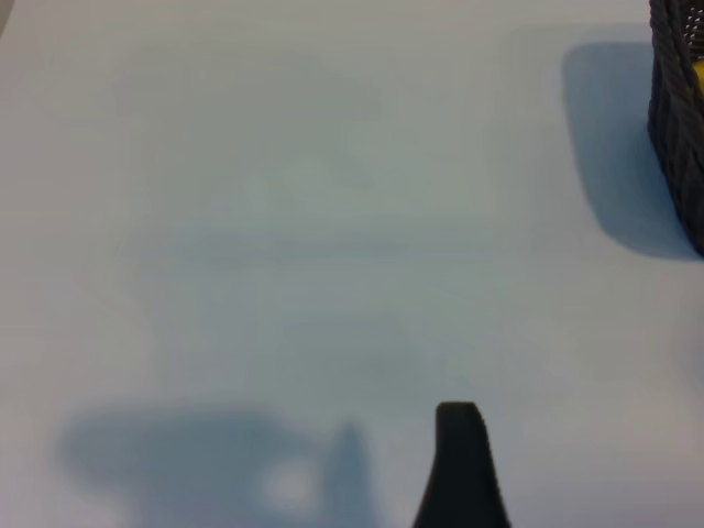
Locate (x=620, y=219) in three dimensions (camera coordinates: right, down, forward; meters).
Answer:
(0.143, -0.016, 0.312)

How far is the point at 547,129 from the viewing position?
0.34 metres

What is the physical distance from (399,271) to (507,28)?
205 mm

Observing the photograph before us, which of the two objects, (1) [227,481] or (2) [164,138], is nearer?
(1) [227,481]

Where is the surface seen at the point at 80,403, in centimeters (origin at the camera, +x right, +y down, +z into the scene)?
(-12.6, 7.0, 25.9)

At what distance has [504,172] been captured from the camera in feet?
1.07

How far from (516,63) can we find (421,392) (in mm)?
230

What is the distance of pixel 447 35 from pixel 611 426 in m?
0.26

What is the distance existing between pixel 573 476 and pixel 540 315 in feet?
0.25

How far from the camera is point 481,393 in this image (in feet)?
0.86

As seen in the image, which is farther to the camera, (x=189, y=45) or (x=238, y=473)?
(x=189, y=45)

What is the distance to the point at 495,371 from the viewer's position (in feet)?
0.88

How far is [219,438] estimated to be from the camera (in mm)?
252

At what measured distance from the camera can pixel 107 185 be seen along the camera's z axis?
0.32 metres

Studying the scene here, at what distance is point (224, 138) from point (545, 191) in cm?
18.8

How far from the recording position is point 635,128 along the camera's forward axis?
1.136 ft

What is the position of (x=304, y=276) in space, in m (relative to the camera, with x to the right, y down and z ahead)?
(-0.028, 0.014, 0.292)

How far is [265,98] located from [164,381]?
18.2cm

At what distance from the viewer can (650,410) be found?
260 millimetres

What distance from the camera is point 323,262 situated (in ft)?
0.97
